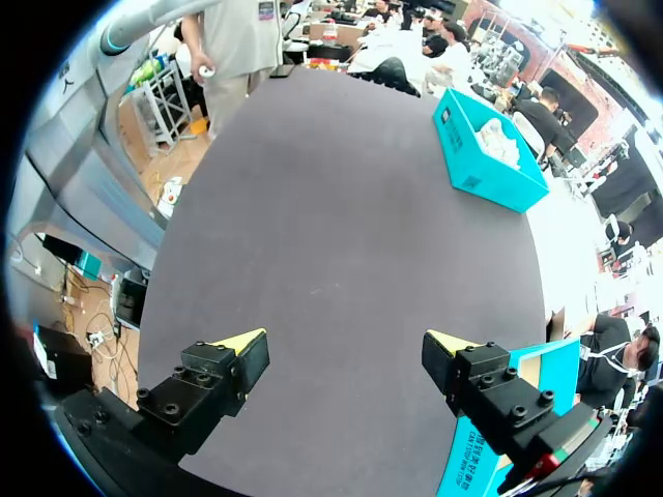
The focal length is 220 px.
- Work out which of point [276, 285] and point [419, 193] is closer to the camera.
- That would be point [276, 285].
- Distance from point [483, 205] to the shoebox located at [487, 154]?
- Just about 6.5 inches.
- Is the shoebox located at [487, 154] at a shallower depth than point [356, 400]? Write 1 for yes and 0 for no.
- 0
